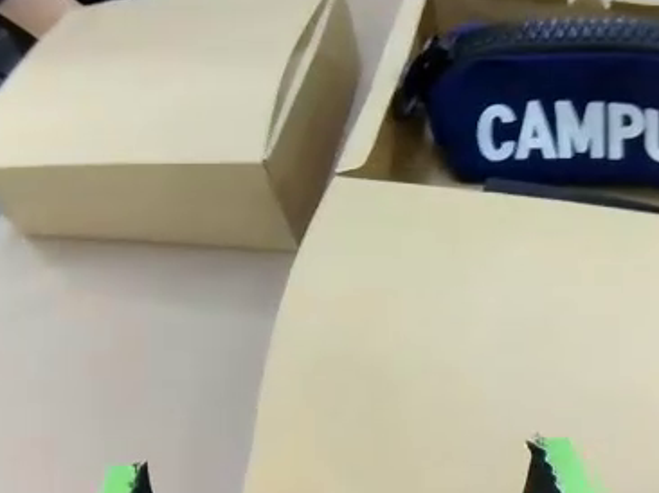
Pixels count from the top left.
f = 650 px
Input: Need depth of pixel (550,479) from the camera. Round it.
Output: 12 cm
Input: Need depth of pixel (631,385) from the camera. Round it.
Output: 24 cm
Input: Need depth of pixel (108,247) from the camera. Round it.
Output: 45 cm
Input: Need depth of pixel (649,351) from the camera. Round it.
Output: 24 cm
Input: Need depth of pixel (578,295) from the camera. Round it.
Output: 26 cm
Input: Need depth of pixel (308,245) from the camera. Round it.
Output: 31 cm
